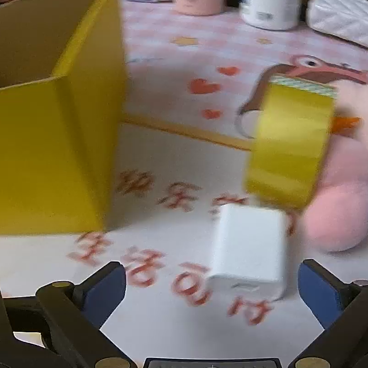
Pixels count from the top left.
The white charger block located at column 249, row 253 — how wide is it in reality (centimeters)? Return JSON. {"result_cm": 4}
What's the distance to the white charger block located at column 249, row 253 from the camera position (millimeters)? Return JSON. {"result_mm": 192}
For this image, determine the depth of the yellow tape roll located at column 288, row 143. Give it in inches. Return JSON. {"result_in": 8}
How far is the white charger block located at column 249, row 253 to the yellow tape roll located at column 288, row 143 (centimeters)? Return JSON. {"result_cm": 7}
